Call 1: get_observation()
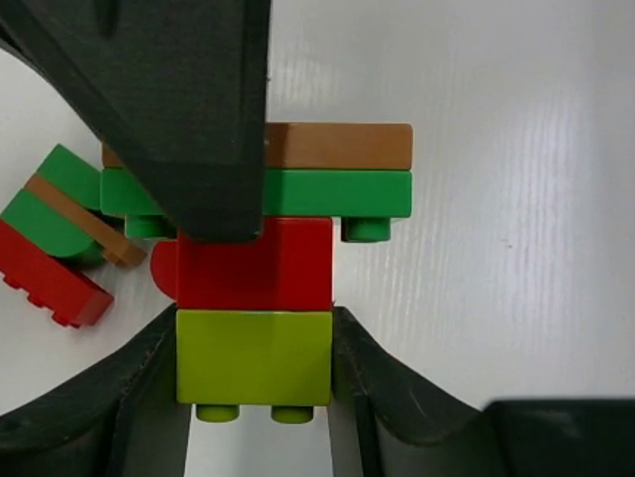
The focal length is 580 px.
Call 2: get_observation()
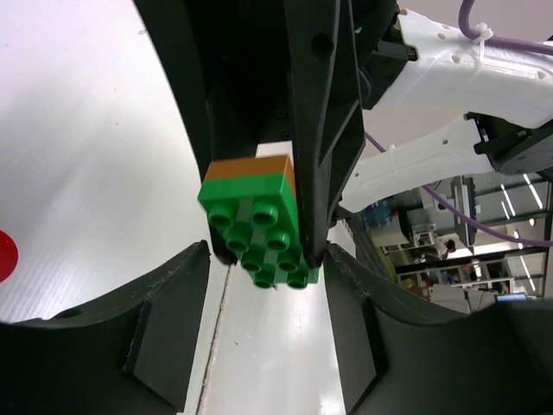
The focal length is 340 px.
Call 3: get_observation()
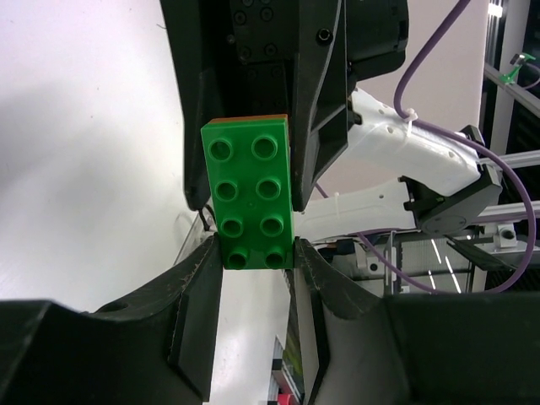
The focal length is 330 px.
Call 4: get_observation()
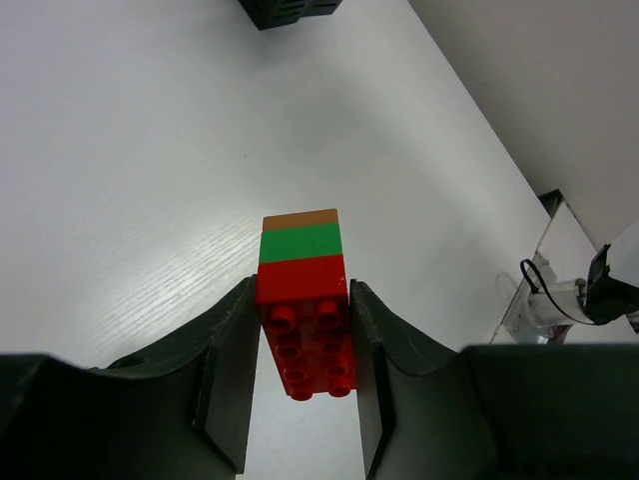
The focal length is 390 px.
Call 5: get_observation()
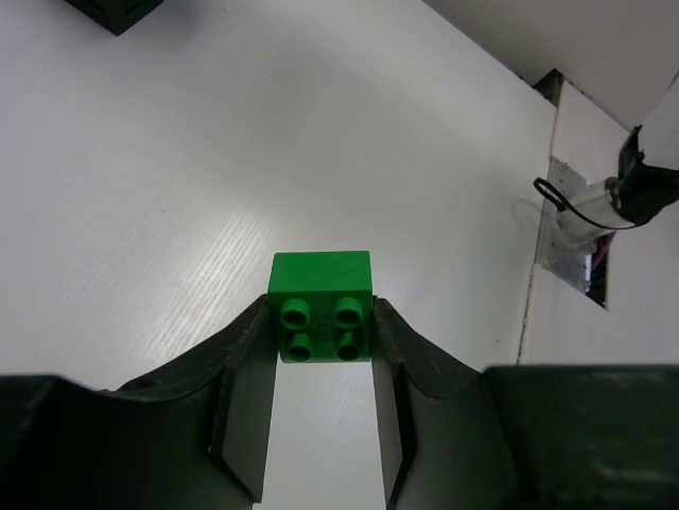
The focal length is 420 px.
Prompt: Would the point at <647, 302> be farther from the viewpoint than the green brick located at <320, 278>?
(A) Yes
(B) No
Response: (A)

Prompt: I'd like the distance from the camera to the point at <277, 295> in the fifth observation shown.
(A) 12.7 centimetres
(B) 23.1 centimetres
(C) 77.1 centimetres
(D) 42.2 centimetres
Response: (A)

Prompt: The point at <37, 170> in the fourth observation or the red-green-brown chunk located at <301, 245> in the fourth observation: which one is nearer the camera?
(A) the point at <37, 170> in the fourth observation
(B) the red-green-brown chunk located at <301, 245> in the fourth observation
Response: (B)

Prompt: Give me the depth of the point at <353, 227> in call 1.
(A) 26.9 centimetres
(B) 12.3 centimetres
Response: (B)

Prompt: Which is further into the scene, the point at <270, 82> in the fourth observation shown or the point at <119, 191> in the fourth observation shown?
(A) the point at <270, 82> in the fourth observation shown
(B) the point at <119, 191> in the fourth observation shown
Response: (A)

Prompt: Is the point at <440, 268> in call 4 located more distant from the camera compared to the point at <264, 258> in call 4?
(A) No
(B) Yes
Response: (B)

